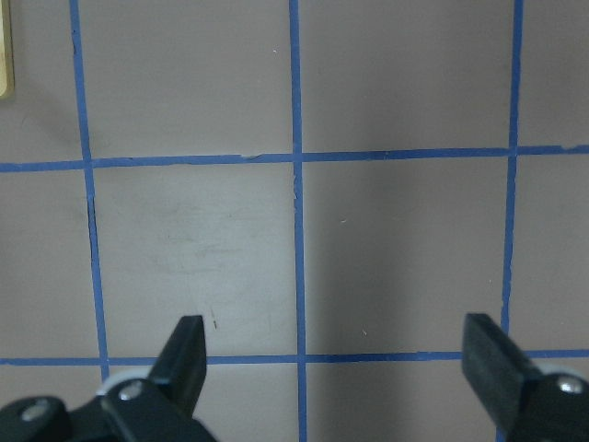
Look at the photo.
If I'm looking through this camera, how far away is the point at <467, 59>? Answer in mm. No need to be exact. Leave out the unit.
464

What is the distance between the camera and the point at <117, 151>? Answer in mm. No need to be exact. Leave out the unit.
486

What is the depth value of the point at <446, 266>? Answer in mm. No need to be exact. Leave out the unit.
495

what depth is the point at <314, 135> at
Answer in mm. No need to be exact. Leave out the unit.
479

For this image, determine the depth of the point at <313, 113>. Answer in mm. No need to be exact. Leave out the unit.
476

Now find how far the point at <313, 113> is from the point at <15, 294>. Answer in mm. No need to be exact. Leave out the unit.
411

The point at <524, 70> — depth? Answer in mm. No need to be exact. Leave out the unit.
464

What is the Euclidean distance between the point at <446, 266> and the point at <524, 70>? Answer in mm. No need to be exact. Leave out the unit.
230

